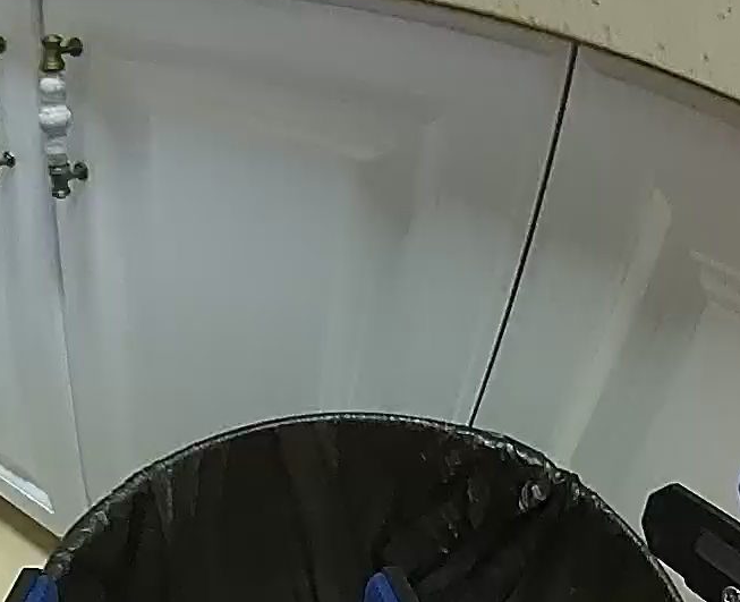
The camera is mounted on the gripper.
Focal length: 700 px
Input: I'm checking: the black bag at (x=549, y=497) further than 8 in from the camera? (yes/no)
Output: yes
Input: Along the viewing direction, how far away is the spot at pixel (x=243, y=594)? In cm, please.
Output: about 31.7 cm
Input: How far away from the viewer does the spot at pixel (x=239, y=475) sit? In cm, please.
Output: about 30.7 cm
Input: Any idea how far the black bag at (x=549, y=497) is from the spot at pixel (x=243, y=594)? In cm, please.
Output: about 15.6 cm
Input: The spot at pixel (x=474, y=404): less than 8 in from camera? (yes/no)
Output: no
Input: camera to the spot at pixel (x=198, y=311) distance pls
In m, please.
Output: about 0.477 m
